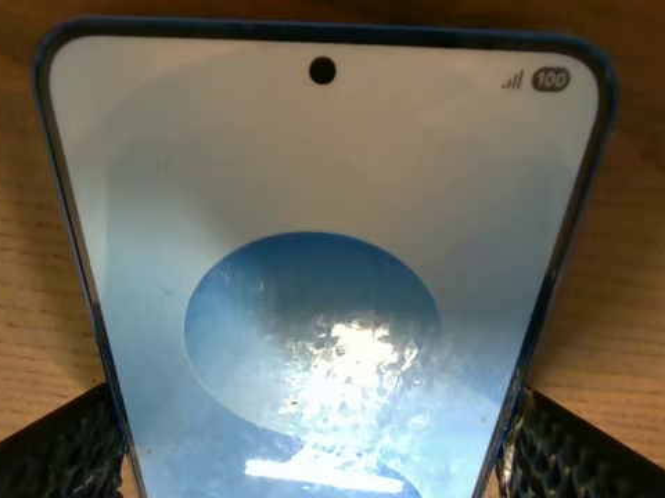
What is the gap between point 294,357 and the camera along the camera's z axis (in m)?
0.079

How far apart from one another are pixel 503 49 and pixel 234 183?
40mm

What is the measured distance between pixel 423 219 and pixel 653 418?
0.075 m

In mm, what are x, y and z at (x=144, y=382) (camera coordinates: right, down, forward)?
(-35, 25, 83)

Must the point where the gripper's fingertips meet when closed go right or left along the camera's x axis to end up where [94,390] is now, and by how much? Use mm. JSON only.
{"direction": "left", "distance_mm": 41}

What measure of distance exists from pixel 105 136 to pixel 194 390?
4.8cm

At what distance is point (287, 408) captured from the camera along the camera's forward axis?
8.4cm

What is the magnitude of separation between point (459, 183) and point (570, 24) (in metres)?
0.026

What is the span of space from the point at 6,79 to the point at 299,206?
0.046 metres

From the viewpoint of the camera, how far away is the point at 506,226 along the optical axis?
6.8 cm

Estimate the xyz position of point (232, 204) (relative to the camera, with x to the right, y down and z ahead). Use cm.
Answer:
(-1.5, -0.7, 6.6)

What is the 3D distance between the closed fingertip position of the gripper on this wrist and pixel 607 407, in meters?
0.063

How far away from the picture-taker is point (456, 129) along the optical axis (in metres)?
0.062

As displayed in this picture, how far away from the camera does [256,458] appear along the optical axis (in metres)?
0.090

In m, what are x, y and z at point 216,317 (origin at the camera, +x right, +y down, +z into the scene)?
(-0.020, 0.012, 0.075)

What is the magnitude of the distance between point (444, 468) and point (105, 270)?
7.5 centimetres

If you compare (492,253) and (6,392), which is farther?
(6,392)

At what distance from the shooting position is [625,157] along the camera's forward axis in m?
0.071

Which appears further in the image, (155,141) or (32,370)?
(32,370)

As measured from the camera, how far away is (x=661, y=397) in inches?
3.75

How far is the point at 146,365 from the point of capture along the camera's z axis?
81 mm

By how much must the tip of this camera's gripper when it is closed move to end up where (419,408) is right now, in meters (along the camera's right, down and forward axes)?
(0.021, -0.004, -0.011)

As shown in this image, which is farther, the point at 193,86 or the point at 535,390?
the point at 535,390

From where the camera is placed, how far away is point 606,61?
0.211 feet
